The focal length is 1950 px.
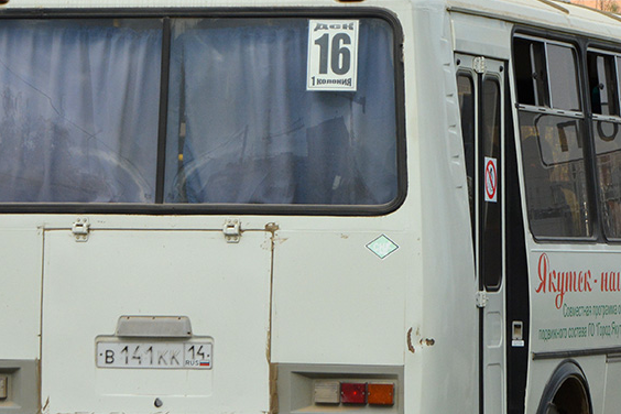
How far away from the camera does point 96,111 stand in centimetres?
833

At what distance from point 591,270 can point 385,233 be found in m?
1.94

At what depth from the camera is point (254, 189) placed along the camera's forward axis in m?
8.09

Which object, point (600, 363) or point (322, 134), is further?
point (600, 363)

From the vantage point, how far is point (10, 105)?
334 inches

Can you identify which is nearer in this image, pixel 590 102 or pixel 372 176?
pixel 372 176

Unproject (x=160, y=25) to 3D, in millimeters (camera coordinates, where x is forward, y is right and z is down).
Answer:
(8345, -640, -771)

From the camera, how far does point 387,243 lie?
7865mm

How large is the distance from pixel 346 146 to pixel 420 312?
0.78 metres

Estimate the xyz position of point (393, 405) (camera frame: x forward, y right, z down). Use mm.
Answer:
(7779, 332, 793)

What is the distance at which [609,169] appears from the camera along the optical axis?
32.4ft

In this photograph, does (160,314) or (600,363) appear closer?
(160,314)

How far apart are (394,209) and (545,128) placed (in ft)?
5.12

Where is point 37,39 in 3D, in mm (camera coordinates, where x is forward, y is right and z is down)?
(8488, -1179, -726)

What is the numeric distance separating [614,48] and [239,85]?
270 cm

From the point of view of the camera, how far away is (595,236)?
9613mm

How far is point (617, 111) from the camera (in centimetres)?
1006

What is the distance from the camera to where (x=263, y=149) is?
26.7 ft

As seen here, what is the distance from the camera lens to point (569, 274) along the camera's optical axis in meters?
9.24

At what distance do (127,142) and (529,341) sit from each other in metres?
2.03

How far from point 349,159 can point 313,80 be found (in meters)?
0.38
